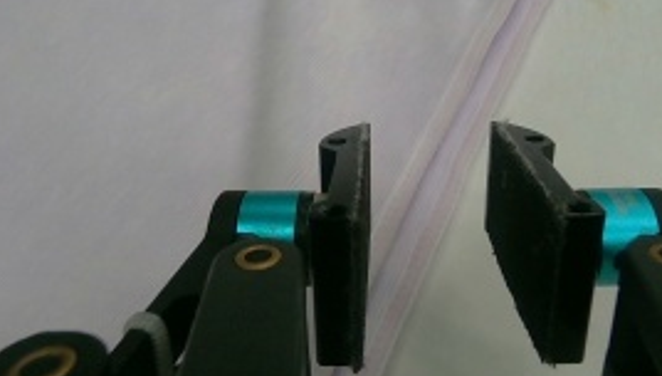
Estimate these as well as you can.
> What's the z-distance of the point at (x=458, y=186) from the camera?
15.0 centimetres
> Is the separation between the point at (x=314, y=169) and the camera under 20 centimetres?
yes
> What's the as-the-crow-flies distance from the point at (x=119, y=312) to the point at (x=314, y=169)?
6.5 centimetres
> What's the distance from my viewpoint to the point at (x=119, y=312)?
15.0 centimetres
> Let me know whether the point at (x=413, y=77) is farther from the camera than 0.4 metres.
no
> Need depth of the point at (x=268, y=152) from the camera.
16.7 centimetres
